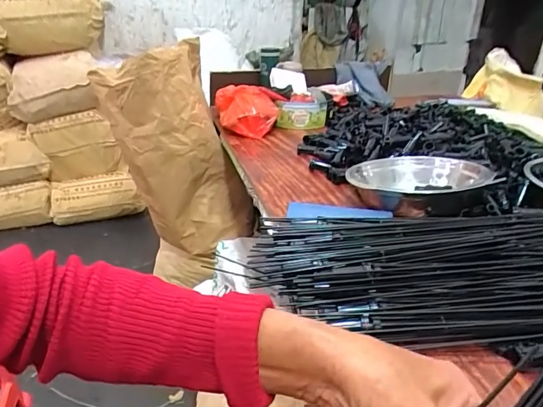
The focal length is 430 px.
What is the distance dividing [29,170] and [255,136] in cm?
162.5

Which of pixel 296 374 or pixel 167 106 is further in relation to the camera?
pixel 167 106

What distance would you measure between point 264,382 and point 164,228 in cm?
109.4

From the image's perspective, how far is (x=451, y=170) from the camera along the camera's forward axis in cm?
79.4

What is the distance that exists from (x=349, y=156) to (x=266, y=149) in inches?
9.41

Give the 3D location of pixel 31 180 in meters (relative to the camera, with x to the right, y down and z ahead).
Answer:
(-1.312, -0.126, 2.264)

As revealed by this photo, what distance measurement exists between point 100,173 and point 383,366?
2.474 m

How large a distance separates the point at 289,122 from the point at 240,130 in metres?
0.152

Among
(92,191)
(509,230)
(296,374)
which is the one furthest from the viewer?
(92,191)

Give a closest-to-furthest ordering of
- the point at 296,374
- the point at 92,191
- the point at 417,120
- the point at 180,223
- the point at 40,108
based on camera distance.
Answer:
the point at 296,374 < the point at 417,120 < the point at 180,223 < the point at 40,108 < the point at 92,191

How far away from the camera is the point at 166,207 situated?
1.285 metres

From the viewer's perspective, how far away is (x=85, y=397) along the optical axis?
128.3cm

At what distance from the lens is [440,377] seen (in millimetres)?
261

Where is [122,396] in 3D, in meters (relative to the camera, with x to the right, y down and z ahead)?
(-0.455, 0.591, 1.288)

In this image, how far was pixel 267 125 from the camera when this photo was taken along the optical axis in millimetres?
1153

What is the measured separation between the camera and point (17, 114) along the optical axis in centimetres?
216.4

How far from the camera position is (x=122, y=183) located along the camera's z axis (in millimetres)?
2420

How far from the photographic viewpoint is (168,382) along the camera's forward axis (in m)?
0.304

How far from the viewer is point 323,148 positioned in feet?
3.303

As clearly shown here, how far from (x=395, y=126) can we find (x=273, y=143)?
302 mm

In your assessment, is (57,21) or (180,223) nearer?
(180,223)

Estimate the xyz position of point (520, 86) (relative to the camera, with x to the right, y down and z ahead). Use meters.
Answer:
(1.087, -0.515, 1.979)

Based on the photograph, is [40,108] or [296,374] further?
[40,108]
